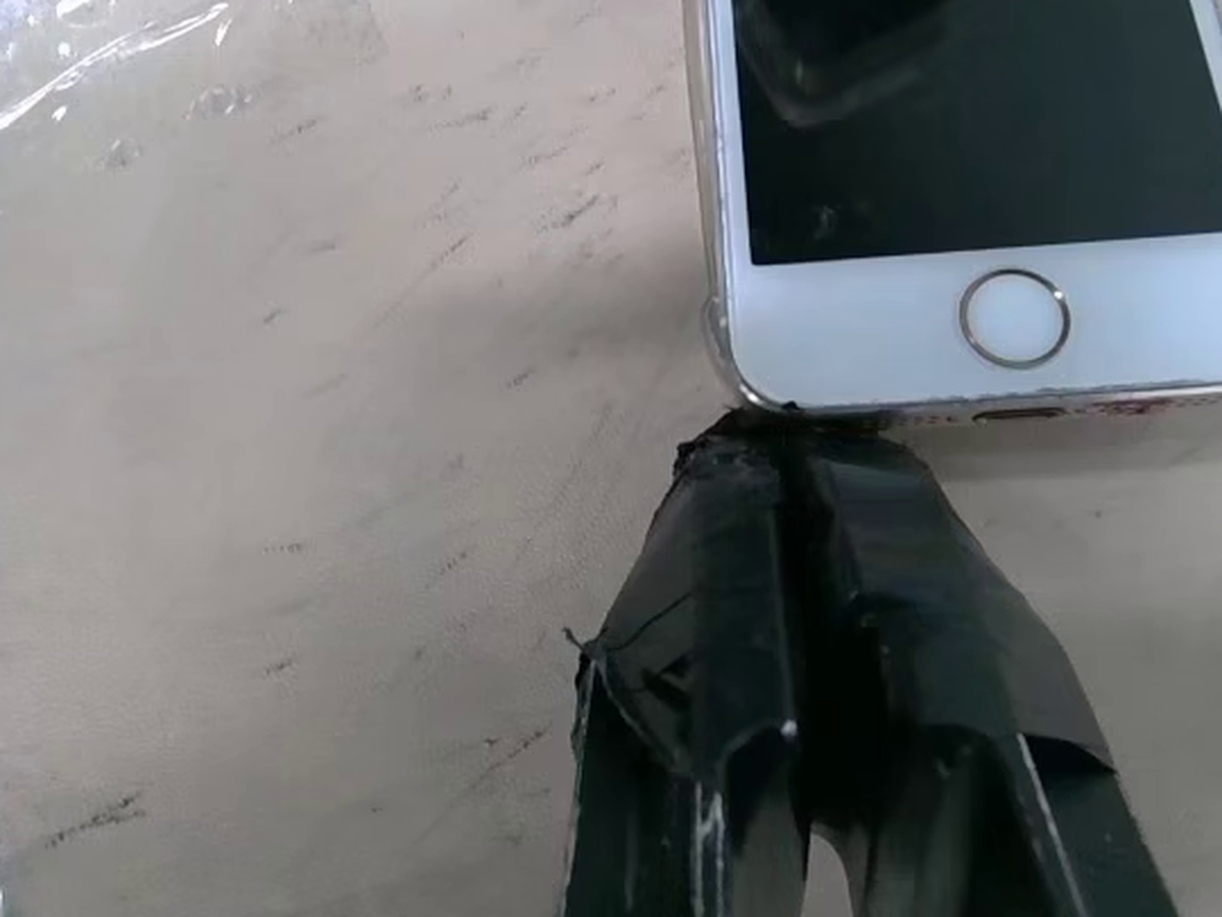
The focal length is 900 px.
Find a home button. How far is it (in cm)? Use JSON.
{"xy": [1012, 318], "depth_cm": 9.0}
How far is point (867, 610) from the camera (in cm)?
6.3
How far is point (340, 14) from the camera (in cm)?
12.5
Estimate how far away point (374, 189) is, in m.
0.117
